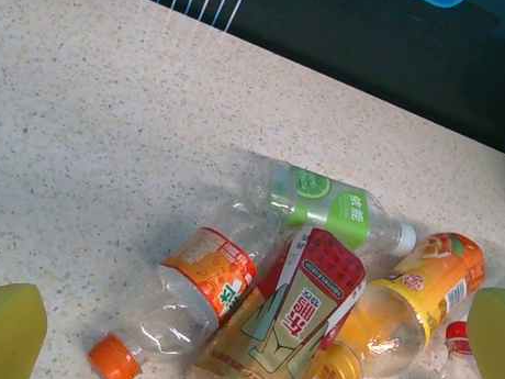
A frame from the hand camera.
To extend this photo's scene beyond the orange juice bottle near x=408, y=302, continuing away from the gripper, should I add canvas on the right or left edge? right
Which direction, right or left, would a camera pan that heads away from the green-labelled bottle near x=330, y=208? left
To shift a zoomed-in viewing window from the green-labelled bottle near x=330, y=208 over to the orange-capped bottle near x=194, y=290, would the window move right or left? left
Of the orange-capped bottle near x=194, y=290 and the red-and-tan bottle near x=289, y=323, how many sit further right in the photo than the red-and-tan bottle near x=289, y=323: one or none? none
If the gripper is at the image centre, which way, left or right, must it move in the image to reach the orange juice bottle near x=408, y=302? right
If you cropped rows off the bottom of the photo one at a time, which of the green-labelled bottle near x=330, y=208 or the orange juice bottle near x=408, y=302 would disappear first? the orange juice bottle
